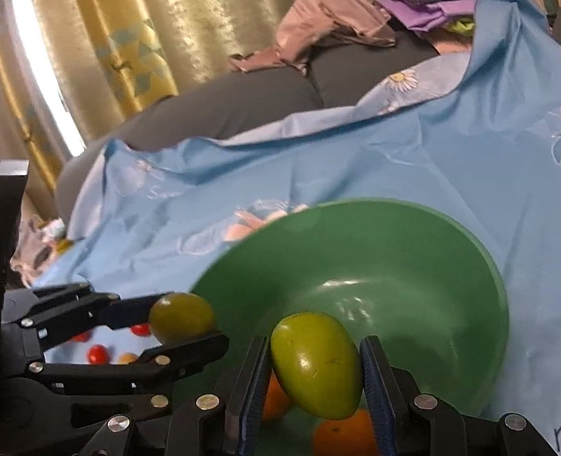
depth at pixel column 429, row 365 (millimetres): 172
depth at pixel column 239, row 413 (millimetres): 70
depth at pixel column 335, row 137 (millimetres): 569
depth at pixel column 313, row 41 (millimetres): 541
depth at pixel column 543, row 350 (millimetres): 145
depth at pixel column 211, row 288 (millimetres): 228
